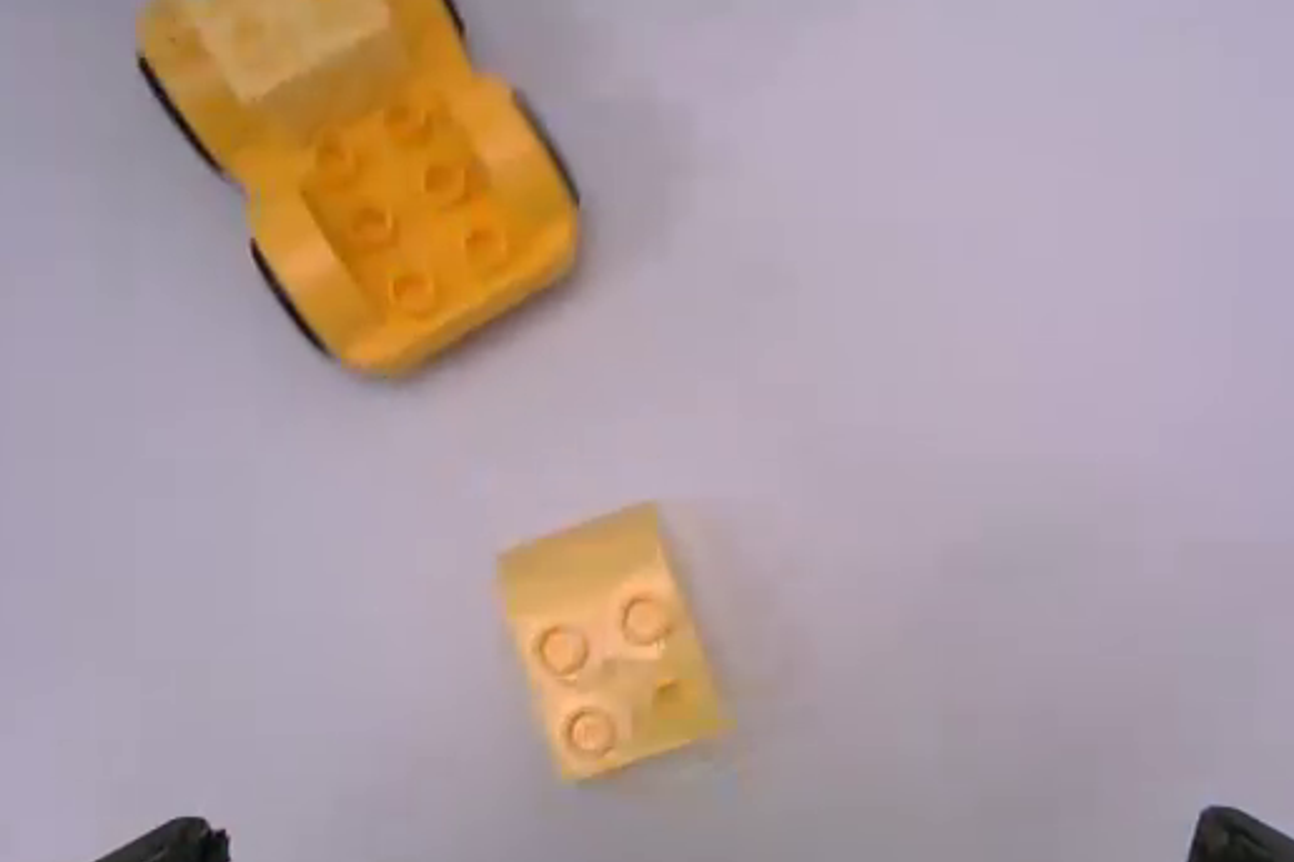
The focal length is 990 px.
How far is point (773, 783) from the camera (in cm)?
19.0
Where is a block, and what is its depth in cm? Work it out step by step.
Location: (615, 642)
Edge pixels: (528, 671), (692, 616)
Size in pixels = sqrt((692 - 528)**2 + (671 - 616)**2) = 173 px
True size ~ 3.0 cm
Distance from the camera = focal length * true size / size in pixels = 990 * 3.0 / 173 = 17.2 cm
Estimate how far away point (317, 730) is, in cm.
19.3
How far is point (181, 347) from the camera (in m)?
0.206
